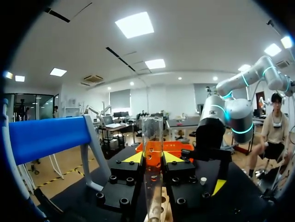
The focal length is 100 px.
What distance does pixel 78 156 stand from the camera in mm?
1866

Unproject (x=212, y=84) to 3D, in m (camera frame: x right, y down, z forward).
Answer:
(3.466, -1.831, 4.661)

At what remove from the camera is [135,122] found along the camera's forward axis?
2.583m

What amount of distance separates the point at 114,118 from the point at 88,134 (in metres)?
5.927

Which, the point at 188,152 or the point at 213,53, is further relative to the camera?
the point at 213,53

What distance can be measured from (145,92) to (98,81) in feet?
8.459

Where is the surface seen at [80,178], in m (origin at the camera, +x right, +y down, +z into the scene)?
(-1.222, 1.050, 1.054)

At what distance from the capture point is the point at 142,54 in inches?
91.11

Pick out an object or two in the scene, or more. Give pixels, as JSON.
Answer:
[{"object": "tube", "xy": [152, 133]}]

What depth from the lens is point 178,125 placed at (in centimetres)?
173.5

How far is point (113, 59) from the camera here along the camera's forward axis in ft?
7.832

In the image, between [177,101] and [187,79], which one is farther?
[177,101]

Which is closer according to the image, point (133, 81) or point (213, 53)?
point (213, 53)

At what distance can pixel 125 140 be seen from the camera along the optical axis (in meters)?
2.913

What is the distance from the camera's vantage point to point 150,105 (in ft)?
17.449

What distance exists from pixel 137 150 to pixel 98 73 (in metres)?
3.749

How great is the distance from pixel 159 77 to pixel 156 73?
554mm

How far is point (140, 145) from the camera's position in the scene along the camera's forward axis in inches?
20.80
